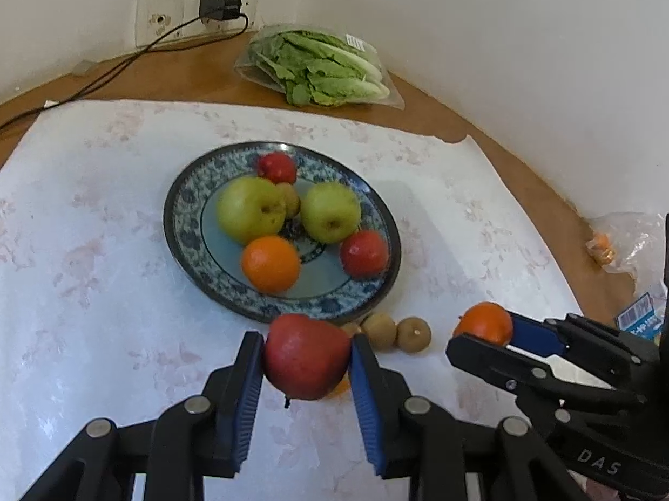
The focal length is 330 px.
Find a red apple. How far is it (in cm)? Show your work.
Pixel: (307, 354)
Endpoints: (264, 348), (346, 371)
Span in pixels = sqrt((346 - 264)^2 + (371 - 348)^2) = 85 px
True span: about 2.9 cm
Depth = focal length * true span / span in pixels = 330 * 2.9 / 85 = 11.3 cm
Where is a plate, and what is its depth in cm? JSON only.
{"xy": [187, 197], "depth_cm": 22.9}
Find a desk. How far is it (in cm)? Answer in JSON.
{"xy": [47, 267], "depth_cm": 17.4}
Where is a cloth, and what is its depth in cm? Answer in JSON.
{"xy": [47, 321], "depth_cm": 15.5}
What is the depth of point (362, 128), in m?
0.39
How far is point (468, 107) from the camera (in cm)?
54.9
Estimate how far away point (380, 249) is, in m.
0.22
